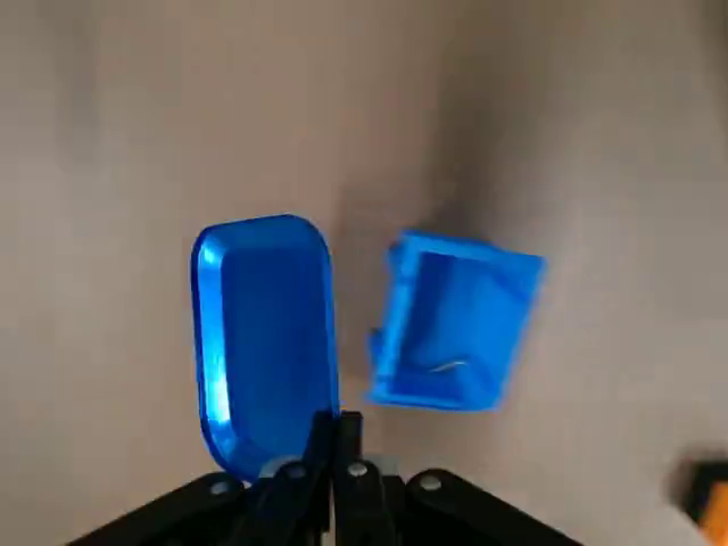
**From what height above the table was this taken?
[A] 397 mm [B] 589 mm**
[A]

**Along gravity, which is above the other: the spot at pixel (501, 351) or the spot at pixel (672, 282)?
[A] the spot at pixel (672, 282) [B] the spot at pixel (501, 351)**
[B]

